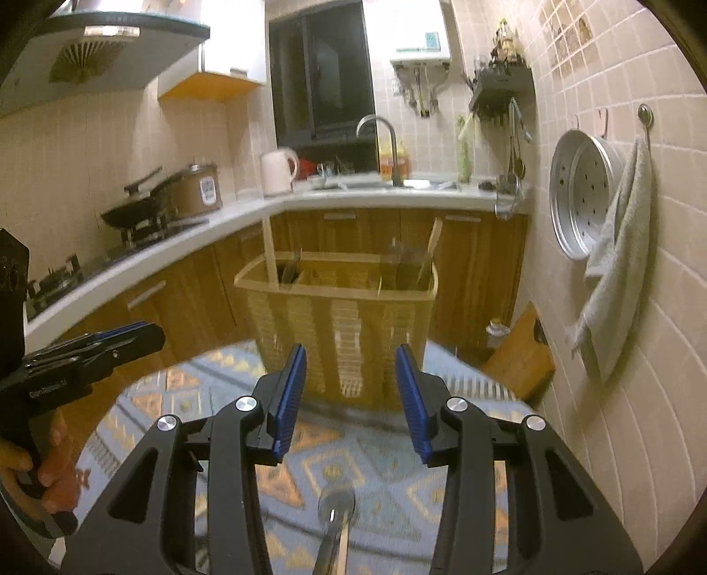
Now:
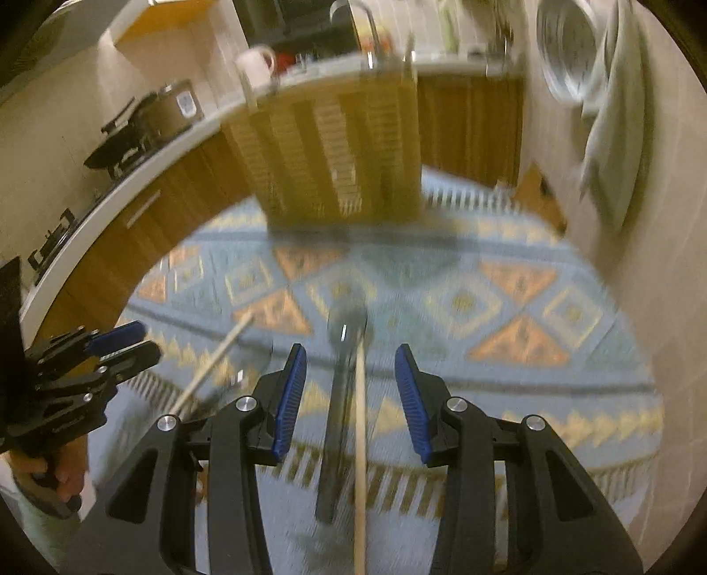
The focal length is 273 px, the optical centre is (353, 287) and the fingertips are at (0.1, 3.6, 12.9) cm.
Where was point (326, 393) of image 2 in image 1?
[313, 556]
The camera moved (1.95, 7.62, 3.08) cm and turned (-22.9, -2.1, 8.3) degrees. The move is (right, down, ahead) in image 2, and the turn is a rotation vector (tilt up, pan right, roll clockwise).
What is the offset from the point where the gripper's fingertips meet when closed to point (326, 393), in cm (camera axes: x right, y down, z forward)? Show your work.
Same point in image 1: (313, 556)
Lens distortion: large, but it has little effect on this depth
With the camera's turn undone = (313, 556) rotated by (22.9, 2.1, -8.3) degrees = (355, 397)
Disparity in x = 355 − 326 = 29 px
Pixels from centre = 355 − 353 = 2 px
Depth = (focal length × move right − pixels from centre × move ahead) ÷ disparity = (273 × 1.95 − 2 × 3.08) ÷ 29 = (532.35 − 6.16) ÷ 29 = 526.19 ÷ 29 = 18.1 cm
Right of the camera ≈ -1.8 cm
Down from the camera ≈ 7.4 cm
From the fingertips = (right, down, depth) − fingertips = (-1.8, 7.4, 18.1) − (0.1, 3.6, 12.9) = (-1.9, 3.8, 5.2) cm
Is that point where the fingertips would close? no
